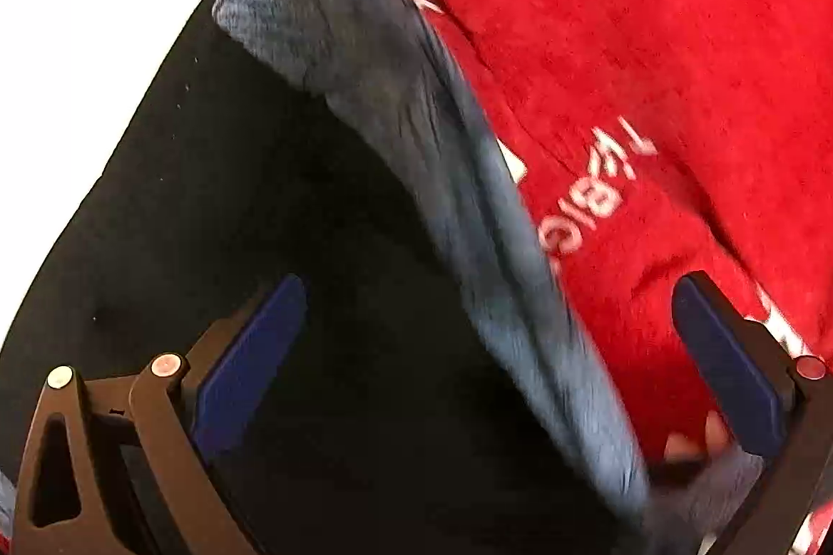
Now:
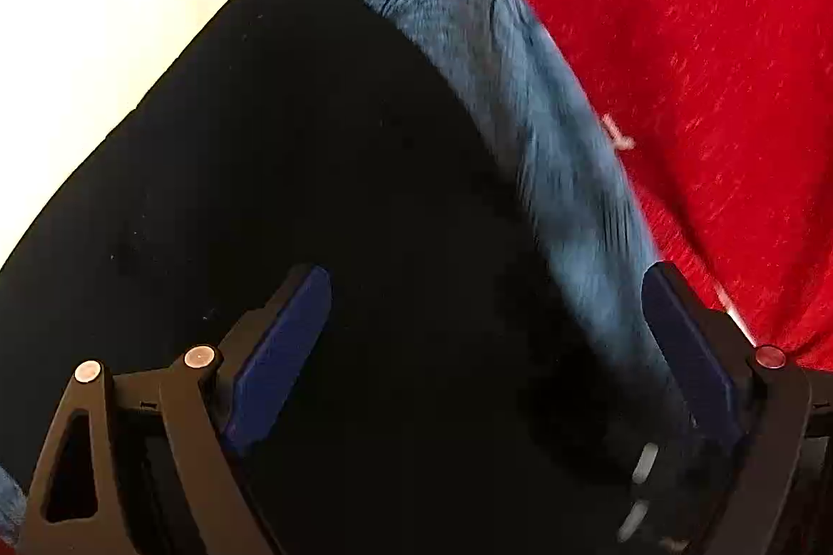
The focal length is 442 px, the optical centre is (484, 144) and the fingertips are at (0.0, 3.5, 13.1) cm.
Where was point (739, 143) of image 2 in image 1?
[768, 140]
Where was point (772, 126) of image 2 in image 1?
[805, 118]
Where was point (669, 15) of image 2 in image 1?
[674, 5]
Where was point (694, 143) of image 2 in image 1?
[719, 143]
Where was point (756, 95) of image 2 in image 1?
[782, 87]
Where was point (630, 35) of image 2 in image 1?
[635, 30]
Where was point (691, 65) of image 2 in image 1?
[706, 58]
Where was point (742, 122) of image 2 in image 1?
[770, 117]
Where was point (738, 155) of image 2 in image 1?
[769, 153]
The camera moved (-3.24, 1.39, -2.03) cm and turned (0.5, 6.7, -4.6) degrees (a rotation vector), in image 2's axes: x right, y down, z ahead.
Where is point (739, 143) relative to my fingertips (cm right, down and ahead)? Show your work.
Match in image 1: (768, 140)
Lens distortion: too large to triangulate
Depth by eye ≈ 29.2 cm
Right of the camera ≈ 19.1 cm
Down from the camera ≈ -0.1 cm
Offset = (right, down, depth) - fingertips = (19.1, -0.1, 29.2) - (0.0, 3.5, 13.1) = (19.1, -3.6, 16.1) cm
Between the fingers? no
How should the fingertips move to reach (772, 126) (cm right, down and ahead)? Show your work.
Match in image 1: (805, 118)
Lens distortion: too large to triangulate
Depth by eye ≈ 27.7 cm
Right of the camera ≈ 21.4 cm
Down from the camera ≈ -1.4 cm
Offset = (right, down, depth) - fingertips = (21.4, -1.4, 27.7) - (0.0, 3.5, 13.1) = (21.4, -4.9, 14.6) cm
Between the fingers? no
